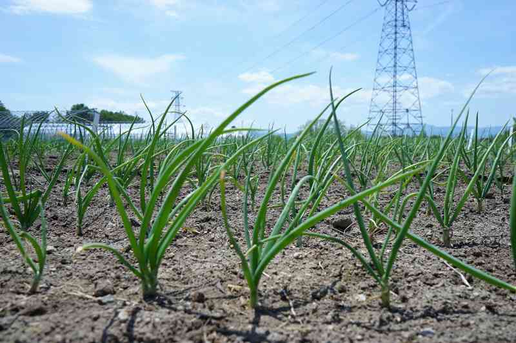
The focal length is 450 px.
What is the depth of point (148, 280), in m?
0.584
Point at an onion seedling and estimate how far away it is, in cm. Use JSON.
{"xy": [171, 206], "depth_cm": 58.0}
